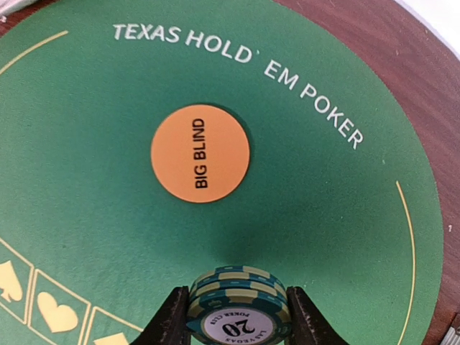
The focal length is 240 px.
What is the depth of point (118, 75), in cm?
11.9
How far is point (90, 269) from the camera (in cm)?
11.4
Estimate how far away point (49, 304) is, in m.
0.109
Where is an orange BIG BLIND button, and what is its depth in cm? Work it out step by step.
Location: (200, 145)
Opposite edges: (151, 153), (249, 153)
Size in pixels = 249 - 151 = 98 px
True size ≈ 5.0 cm
Distance = focal length × true size / size in pixels = 240 × 5.0 / 98 = 12.2 cm
